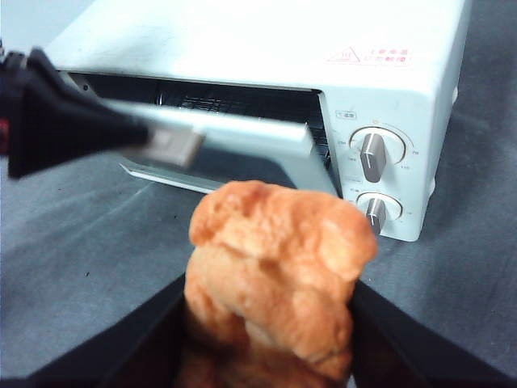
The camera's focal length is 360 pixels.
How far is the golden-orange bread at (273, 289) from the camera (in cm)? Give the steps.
Real size ≈ 4.6 cm
Endpoints: (186, 281), (351, 297)
Size in pixels = √((351 − 186)² + (297 − 281)²) = 166 px
Depth = focal length × real size ÷ size in pixels = 360 × 4.6 ÷ 166 = 10.0 cm
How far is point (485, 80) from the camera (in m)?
0.455
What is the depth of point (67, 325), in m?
0.415
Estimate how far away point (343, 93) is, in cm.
21.8
